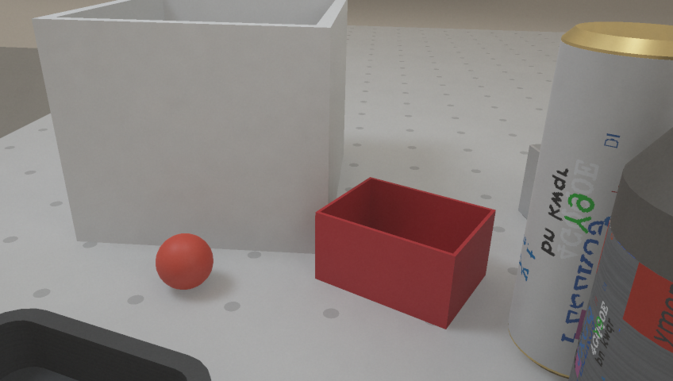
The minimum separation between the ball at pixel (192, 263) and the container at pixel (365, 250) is 5.1cm.
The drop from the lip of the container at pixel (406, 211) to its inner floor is 3.7cm.
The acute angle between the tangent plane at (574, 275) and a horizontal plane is 90°.
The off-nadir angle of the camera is 66°.
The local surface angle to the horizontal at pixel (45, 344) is 90°.
